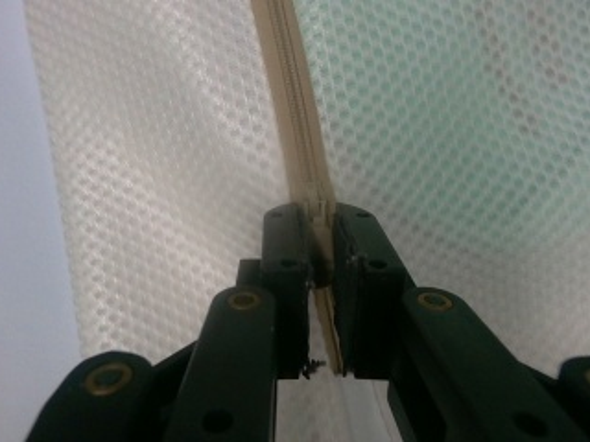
Input: Camera-to-zipper tape at (x=286, y=102) range?
Output: Roughly 0.113 m.
Input: Estimate the distance that separates the point at (x=152, y=325) and the zipper tape at (x=286, y=102).
Output: Roughly 0.081 m in a straight line.
Input: Let me know the depth of the point at (x=32, y=98).
Output: 0.134 m, roughly.
